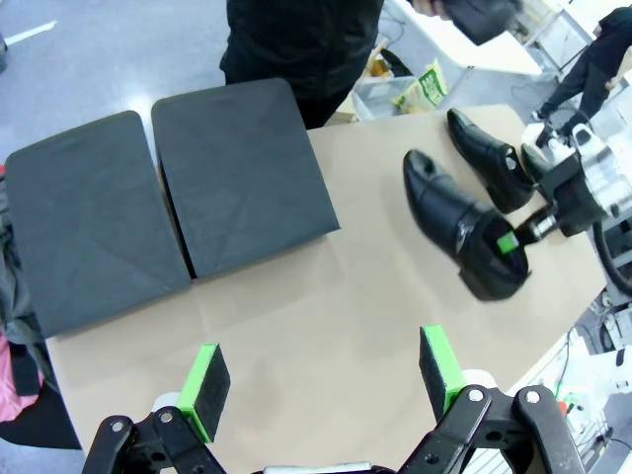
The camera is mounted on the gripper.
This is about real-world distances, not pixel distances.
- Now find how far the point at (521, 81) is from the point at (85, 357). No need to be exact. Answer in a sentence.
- It's about 374 centimetres.
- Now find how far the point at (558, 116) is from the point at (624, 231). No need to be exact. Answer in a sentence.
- It's about 128 centimetres.
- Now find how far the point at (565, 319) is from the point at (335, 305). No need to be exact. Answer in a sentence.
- It's about 56 centimetres.
